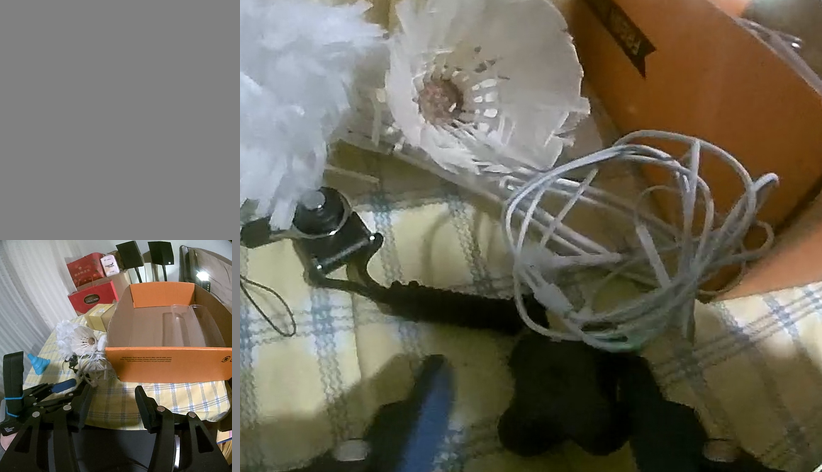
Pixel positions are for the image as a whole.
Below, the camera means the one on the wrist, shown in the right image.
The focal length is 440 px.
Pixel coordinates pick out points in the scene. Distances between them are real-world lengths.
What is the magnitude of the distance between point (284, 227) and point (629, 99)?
0.163 meters

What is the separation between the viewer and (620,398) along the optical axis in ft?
0.342

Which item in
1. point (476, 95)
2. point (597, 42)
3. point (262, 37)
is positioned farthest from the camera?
point (597, 42)

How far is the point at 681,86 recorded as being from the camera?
16.1 cm

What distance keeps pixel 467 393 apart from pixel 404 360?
0.071 feet

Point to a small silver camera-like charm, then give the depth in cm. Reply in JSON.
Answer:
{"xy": [328, 233], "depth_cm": 14.0}

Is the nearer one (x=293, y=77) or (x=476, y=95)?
(x=293, y=77)

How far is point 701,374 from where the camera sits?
0.142m

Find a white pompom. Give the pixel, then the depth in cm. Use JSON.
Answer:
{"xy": [241, 85], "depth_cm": 11.7}

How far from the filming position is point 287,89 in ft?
0.405

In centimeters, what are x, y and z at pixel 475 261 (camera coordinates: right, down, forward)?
(-2.0, 0.9, 15.3)

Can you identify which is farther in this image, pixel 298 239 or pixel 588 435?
pixel 298 239

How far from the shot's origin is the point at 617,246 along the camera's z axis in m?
0.172

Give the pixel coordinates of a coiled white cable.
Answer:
[637,239]

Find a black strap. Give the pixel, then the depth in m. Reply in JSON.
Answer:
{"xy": [454, 304], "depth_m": 0.133}

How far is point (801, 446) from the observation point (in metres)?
0.128

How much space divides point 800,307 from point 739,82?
4.32 inches

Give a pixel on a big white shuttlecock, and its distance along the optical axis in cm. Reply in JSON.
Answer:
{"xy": [480, 76], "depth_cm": 16.0}

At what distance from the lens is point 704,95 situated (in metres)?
0.149

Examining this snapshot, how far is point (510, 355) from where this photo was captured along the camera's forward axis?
13.0 cm

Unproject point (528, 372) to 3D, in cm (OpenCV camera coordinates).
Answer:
(-0.1, 3.8, 11.9)

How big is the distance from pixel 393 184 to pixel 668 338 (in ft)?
0.395
